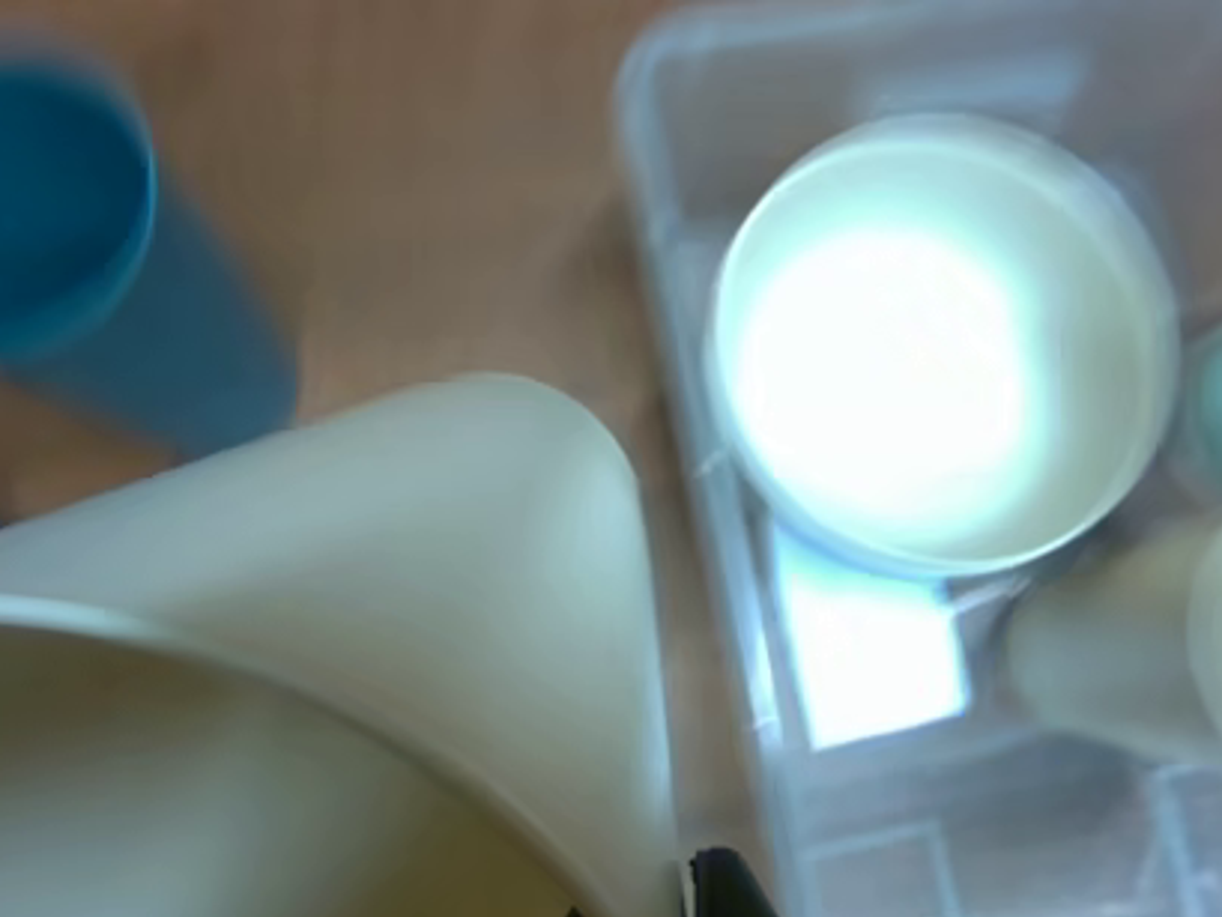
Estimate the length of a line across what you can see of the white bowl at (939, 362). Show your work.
Actual size ≈ 16.8 cm
Opposite edges: (752, 217), (1137, 474)
Size in the image = √((1137 − 752)² + (474 − 217)²) = 463 px
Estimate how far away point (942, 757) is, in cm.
42.2
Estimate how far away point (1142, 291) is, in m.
0.356
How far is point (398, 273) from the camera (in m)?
0.444
